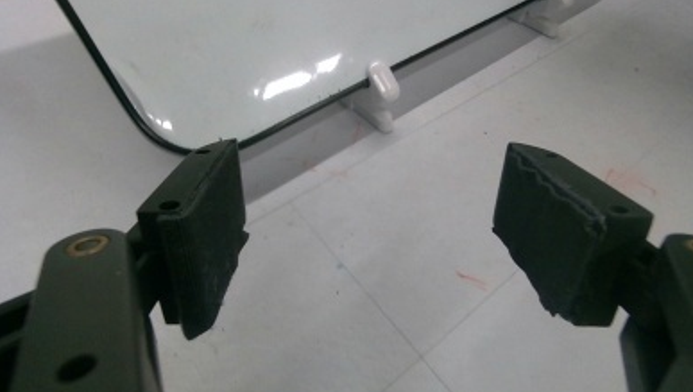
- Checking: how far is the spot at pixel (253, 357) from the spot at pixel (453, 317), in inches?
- 3.2 in.
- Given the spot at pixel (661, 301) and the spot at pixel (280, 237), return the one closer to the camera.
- The spot at pixel (661, 301).
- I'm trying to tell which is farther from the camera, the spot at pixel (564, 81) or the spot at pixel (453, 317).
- The spot at pixel (564, 81).
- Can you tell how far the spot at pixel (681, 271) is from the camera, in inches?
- 2.6 in.
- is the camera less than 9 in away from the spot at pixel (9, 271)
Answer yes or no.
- Yes.
